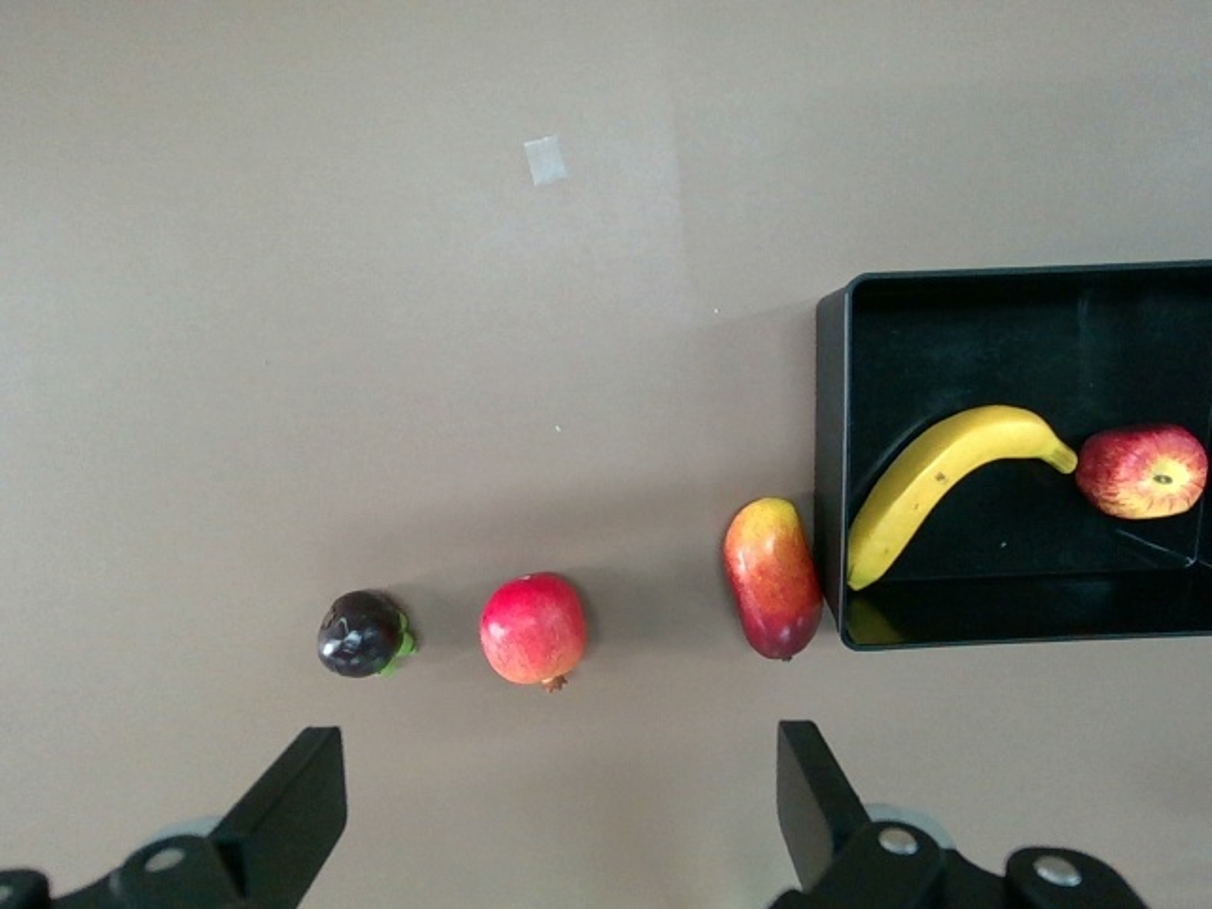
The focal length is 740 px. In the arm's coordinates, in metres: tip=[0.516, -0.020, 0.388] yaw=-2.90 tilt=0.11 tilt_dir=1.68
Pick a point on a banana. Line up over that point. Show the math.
Banana: pixel (961, 444)
Spot straight below the gripper: (605, 443)
Error right in the picture: about 0.252 m
Error up in the picture: about 0.000 m
Picture right, in the arm's axes = (cos(yaw), sin(yaw)) = (cos(-2.90), sin(-2.90)) = (-0.971, -0.239)
Picture up, in the arm's axes = (-sin(yaw), cos(yaw)) = (0.239, -0.971)
Move = error right * picture right + error up * picture up = 0.252 * (-0.971, -0.239) + 0.000 * (0.239, -0.971) = (-0.245, -0.060) m
Target = tip + move = (0.516, -0.020) + (-0.245, -0.060) = (0.271, -0.080) m
Length of the move = sqrt((-0.245)^2 + (-0.060)^2) = 0.252 m
Already lined up (within 0.02 m)? 0.252 >= 0.02, so no
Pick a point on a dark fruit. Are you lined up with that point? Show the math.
Dark fruit: pixel (364, 635)
Spot straight below the gripper: (605, 443)
Error right in the picture: about -0.177 m
Error up in the picture: about -0.127 m
Picture right, in the arm's axes = (cos(yaw), sin(yaw)) = (cos(-2.90), sin(-2.90)) = (-0.971, -0.239)
Picture up, in the arm's axes = (-sin(yaw), cos(yaw)) = (0.239, -0.971)
Move = error right * picture right + error up * picture up = -0.177 * (-0.971, -0.239) + (-0.127) * (0.239, -0.971) = (0.142, 0.166) m
Target = tip + move = (0.516, -0.020) + (0.142, 0.166) = (0.658, 0.146) m
Length of the move = sqrt(0.142^2 + 0.166^2) = 0.218 m
Lined up (within 0.02 m)? 0.218 >= 0.02, so no
